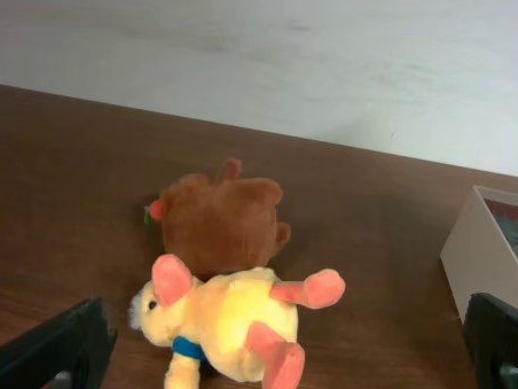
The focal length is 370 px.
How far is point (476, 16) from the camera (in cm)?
52.2
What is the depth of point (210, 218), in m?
0.293
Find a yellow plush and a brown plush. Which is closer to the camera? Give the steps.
Yellow plush: at (226, 319), depth ≈ 21.9 cm
Brown plush: at (224, 232), depth ≈ 29.0 cm
Comparison: 21.9 < 29.0
Answer: yellow plush
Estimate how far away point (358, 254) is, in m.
0.390
